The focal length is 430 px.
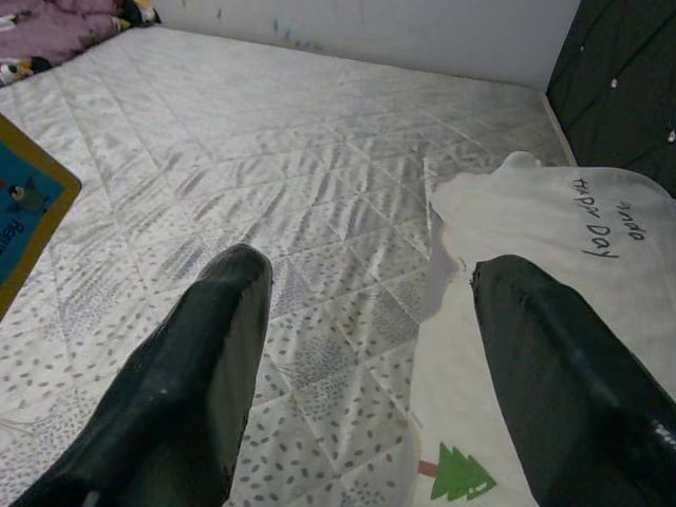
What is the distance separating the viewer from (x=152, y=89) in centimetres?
103.7

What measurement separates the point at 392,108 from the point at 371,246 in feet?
1.771

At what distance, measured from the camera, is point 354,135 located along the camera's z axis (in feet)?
3.082

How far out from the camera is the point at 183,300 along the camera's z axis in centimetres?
7.2

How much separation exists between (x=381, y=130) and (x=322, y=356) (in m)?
0.619

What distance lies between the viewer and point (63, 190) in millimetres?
274

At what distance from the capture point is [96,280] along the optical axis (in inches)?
22.16

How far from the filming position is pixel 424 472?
33.0cm

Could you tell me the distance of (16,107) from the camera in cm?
91.4

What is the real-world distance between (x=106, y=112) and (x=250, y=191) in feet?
1.451

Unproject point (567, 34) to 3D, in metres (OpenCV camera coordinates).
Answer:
(0.615, -0.578, 1.149)

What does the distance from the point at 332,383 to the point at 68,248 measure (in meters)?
0.422

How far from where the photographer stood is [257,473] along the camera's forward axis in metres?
0.403

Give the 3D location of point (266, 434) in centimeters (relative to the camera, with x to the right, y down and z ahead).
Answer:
(-7.2, 18.7, 43.0)

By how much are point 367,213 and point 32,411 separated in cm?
51.5

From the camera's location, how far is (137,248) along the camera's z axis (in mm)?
614

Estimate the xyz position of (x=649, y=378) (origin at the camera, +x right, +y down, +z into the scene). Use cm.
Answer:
(4.4, 1.9, 6.1)

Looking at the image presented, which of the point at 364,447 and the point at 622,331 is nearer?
the point at 622,331

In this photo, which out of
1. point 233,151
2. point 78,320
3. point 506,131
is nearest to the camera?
point 78,320

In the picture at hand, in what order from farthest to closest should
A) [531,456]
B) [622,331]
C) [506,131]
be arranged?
[506,131], [622,331], [531,456]

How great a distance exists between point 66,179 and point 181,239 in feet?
1.204

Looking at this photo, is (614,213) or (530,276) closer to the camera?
(530,276)

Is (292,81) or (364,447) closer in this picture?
(364,447)
